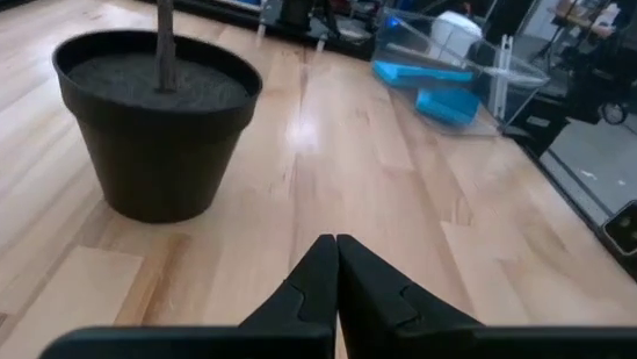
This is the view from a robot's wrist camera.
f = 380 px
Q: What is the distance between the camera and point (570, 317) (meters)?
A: ~0.299 meters
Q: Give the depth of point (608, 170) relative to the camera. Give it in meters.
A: ~2.988 meters
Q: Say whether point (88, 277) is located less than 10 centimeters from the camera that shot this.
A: no
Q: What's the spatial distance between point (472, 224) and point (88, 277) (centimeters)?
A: ~32.2 centimeters
